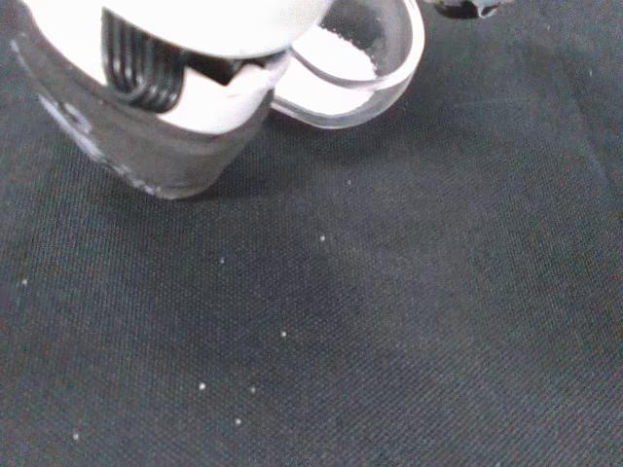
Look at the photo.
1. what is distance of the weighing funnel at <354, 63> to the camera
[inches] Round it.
6
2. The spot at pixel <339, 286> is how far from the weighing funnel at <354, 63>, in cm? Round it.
6
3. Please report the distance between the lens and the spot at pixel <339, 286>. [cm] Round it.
11
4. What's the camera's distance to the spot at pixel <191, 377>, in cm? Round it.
10
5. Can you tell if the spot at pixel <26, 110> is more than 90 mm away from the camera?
Yes.
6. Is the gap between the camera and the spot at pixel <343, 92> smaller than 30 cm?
Yes.
